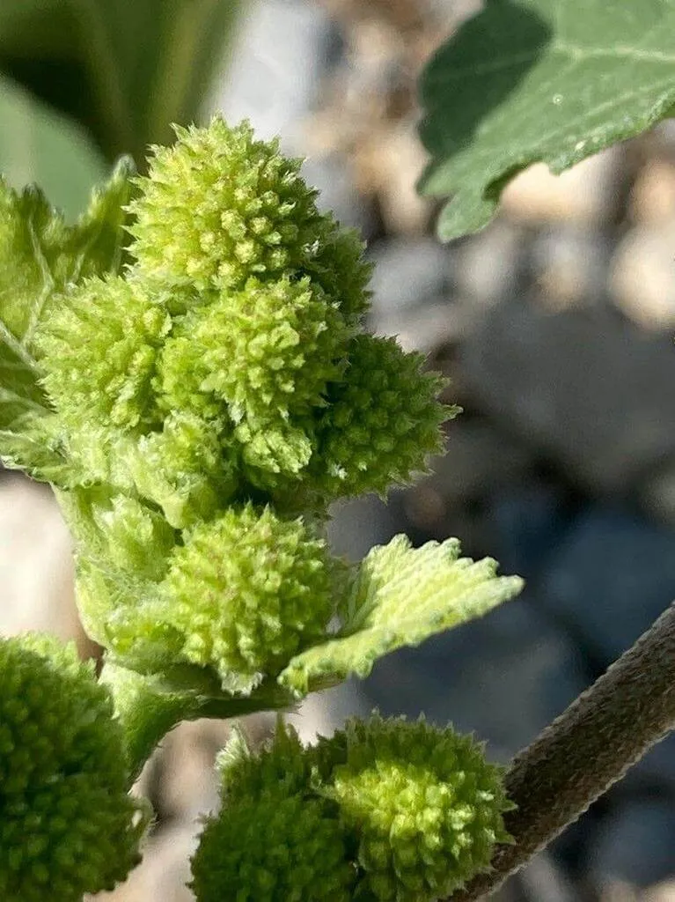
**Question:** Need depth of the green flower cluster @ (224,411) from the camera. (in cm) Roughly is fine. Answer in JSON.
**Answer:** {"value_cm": 12}

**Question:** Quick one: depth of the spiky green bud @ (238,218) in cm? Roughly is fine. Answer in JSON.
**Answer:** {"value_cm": 12}

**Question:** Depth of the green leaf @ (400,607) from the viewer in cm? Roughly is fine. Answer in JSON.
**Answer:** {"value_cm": 12}

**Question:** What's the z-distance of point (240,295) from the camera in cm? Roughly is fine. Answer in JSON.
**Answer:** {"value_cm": 12}

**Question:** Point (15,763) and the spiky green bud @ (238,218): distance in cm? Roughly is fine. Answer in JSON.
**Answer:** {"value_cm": 4}

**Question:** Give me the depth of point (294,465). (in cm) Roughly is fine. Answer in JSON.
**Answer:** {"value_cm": 12}

